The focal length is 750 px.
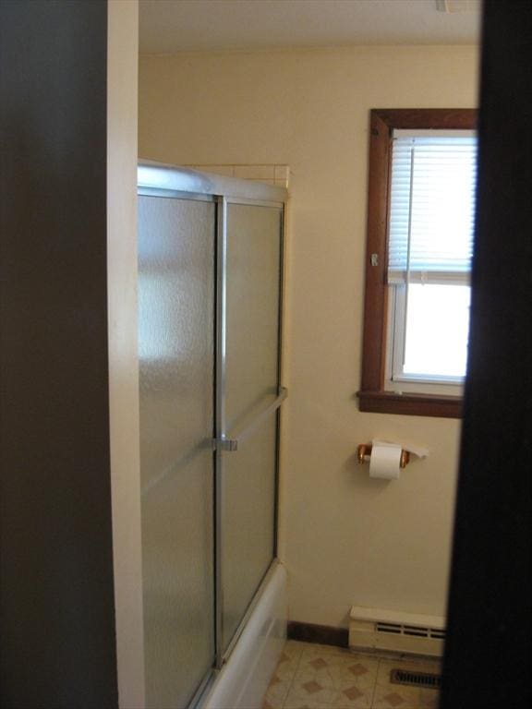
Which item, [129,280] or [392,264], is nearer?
[129,280]

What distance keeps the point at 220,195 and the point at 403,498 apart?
4.68ft

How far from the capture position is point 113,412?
1132mm

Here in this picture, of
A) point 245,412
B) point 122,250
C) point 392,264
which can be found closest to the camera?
point 122,250

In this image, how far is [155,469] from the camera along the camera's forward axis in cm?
155

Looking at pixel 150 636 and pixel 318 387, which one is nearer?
pixel 150 636

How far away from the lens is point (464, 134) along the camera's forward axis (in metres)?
2.52

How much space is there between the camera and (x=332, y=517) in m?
2.84

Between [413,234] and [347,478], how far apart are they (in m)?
0.92

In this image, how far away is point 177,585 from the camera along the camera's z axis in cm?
174

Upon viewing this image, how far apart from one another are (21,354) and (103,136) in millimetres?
349

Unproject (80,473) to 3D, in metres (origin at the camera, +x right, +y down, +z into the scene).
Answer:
(-0.28, 0.18, 1.15)

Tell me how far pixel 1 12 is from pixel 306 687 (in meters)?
2.33

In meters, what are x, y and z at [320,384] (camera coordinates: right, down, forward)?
(0.20, 0.11, 2.79)

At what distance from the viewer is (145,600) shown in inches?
59.9

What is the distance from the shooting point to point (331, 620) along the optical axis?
290 centimetres

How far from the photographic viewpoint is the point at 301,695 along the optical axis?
2588 millimetres

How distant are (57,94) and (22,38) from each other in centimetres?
10

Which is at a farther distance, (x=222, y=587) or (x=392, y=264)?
(x=392, y=264)

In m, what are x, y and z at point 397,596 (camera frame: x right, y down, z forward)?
(0.49, 0.91, 2.83)

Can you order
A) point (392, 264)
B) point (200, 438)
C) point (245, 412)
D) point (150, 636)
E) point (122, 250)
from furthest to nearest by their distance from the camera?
point (392, 264)
point (245, 412)
point (200, 438)
point (150, 636)
point (122, 250)

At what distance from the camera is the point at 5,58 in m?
1.07

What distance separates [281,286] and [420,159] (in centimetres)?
65
